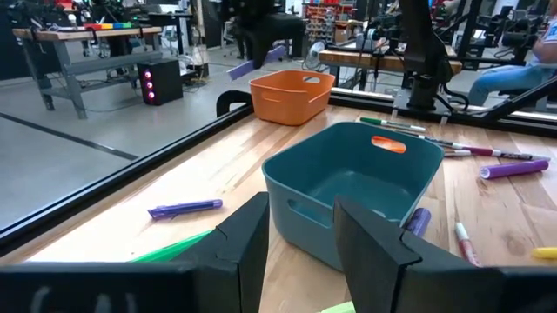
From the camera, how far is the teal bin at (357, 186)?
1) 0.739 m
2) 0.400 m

2

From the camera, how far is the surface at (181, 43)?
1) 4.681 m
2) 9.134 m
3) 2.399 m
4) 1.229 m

1

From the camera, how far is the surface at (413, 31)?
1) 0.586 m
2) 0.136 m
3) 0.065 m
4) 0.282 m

1

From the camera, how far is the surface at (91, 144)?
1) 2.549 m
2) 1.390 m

1

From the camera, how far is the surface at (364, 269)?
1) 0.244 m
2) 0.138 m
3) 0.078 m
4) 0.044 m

3

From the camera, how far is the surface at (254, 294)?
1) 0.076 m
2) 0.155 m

1

